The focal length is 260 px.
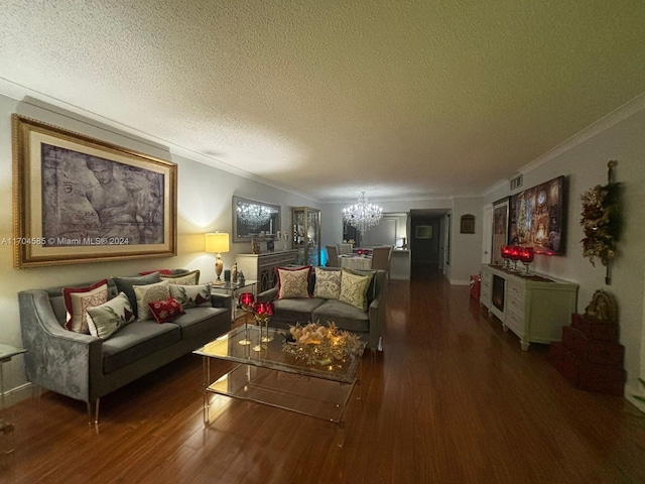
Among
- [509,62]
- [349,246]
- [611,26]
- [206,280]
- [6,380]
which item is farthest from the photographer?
[349,246]

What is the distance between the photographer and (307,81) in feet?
6.27

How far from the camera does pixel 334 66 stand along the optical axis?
173cm

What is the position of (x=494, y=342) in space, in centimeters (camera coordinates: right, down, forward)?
(221, 129, 336)

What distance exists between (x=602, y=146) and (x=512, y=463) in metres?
2.96

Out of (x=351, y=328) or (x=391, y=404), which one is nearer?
(x=391, y=404)

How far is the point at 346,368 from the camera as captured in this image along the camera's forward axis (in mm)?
1884

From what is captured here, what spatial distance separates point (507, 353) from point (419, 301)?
2.36m

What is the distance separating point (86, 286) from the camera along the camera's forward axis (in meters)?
2.36

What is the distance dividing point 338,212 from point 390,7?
7.31 meters

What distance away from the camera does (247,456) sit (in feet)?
5.25

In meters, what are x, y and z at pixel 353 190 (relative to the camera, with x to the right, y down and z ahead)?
(0.76, -1.29, 6.48)

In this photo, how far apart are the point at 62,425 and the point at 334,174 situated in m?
4.46

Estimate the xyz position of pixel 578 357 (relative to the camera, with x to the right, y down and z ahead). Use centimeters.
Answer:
(236, 106, 240)

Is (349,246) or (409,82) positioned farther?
(349,246)

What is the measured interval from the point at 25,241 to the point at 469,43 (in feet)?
11.6

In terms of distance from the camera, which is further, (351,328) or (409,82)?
(351,328)

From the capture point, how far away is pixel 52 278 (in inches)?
92.5

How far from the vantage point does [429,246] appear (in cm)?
1178

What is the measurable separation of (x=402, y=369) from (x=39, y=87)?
13.2ft

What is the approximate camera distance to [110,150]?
8.93 feet

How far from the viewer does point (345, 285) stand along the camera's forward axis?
334cm

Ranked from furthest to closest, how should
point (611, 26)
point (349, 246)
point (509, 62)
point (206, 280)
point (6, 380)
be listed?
point (349, 246), point (206, 280), point (6, 380), point (509, 62), point (611, 26)
